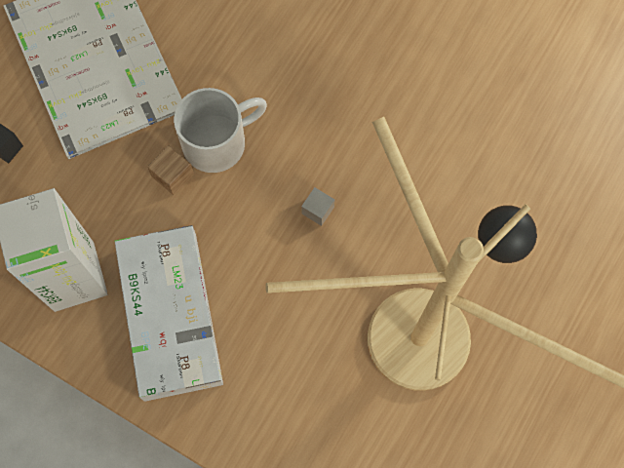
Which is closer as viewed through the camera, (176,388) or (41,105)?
(176,388)

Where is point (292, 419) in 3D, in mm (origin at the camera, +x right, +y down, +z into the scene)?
(-22, 214, 1119)

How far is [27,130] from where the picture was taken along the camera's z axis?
1.223m

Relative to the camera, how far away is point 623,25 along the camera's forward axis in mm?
1272

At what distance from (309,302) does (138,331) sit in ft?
0.668

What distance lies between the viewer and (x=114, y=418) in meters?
1.938

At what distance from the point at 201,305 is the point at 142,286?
72mm

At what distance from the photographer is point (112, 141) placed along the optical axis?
121.9 centimetres

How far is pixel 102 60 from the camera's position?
4.075 feet

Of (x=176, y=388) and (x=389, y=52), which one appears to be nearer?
(x=176, y=388)

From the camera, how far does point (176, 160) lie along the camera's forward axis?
3.846 feet

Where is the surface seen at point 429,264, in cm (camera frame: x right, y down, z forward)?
(14.2, 3.7, 117.4)

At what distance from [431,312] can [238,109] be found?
1.164 ft

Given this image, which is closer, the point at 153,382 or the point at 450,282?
the point at 450,282

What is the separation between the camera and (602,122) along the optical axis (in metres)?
1.231

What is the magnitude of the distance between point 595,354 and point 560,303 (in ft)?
0.234

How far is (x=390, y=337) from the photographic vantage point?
113.3cm
